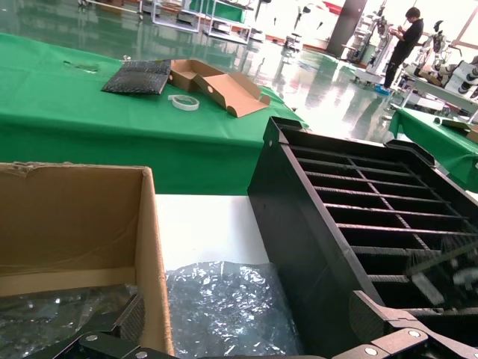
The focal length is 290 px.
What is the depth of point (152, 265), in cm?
23.1
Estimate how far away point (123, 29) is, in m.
4.981
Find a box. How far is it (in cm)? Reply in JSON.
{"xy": [78, 224], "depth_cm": 31.3}
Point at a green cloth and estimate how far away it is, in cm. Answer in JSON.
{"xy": [57, 116], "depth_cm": 68.4}
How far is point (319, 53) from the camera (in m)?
8.183
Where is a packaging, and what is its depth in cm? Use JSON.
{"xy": [231, 90], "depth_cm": 108.0}
